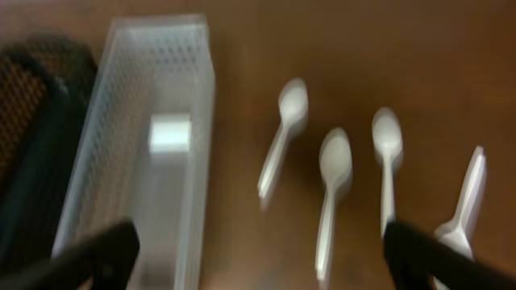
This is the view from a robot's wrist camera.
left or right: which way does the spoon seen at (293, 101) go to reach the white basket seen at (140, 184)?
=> Left.
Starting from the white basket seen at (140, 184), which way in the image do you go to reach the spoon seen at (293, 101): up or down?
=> Up.
